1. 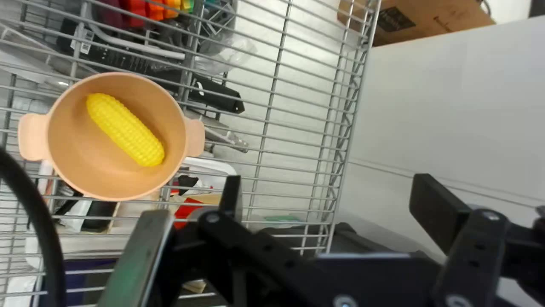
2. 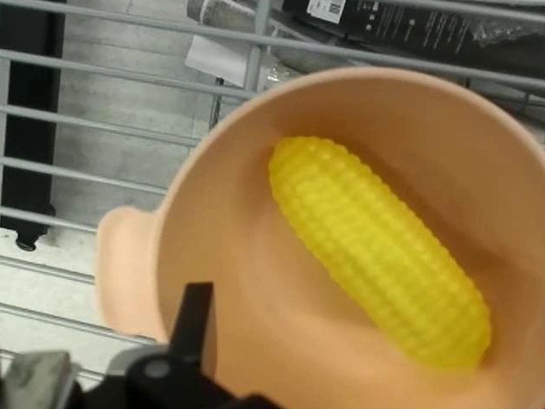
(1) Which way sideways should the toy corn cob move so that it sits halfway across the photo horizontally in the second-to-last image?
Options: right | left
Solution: right
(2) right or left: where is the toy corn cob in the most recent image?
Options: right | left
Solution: right
